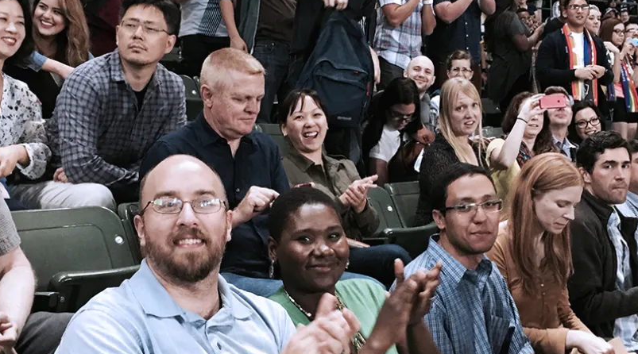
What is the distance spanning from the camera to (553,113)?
16.3ft

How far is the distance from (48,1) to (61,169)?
0.87 metres

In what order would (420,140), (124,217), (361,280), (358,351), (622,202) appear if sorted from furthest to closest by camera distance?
(420,140), (622,202), (124,217), (361,280), (358,351)

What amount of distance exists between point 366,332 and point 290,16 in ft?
8.54

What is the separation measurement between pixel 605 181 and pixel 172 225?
230cm

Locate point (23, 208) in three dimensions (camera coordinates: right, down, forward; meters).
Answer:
(-0.95, 0.10, 2.92)

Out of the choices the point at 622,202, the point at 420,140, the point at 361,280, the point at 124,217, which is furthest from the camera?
the point at 420,140

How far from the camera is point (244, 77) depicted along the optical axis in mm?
2875

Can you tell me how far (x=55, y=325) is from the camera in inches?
85.7

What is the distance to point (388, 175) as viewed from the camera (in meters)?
4.82

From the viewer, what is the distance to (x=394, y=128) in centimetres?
477

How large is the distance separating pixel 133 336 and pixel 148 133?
1.72 metres

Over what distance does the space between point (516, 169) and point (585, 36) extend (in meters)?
2.09

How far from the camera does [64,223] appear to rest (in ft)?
8.98

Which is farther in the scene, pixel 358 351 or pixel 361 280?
pixel 361 280

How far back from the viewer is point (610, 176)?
3570 millimetres

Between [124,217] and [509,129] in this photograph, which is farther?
[509,129]

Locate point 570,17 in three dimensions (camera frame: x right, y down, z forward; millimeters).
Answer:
(1730, -1101, 6016)

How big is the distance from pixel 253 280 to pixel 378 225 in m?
1.06

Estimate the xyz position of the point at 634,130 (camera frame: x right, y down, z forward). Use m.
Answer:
(2.45, -0.36, 6.76)

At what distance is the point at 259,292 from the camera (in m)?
2.56

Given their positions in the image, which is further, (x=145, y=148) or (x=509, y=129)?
(x=509, y=129)

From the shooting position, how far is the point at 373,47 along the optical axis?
5.39 meters
